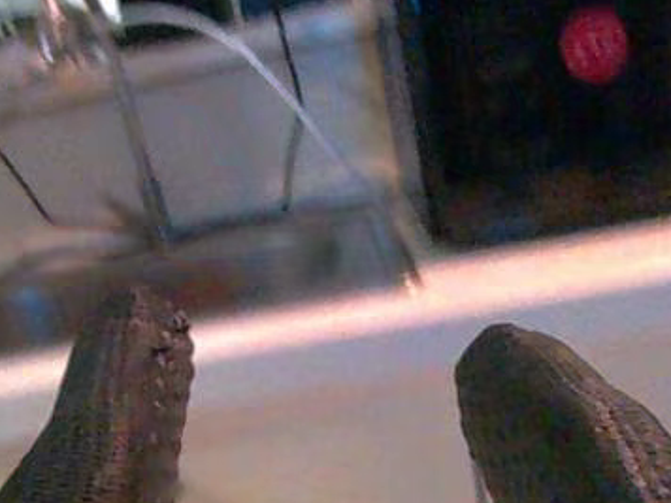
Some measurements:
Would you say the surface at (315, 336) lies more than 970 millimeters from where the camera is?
No
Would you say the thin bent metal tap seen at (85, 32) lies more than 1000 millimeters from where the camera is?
No
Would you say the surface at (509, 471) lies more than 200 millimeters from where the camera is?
No
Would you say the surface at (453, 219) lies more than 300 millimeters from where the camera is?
Yes
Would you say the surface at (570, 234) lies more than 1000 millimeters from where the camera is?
No
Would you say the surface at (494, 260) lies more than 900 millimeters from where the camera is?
No
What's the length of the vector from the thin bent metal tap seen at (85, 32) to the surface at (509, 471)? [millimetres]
732 millimeters
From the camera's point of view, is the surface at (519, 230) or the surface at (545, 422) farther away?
The surface at (519, 230)
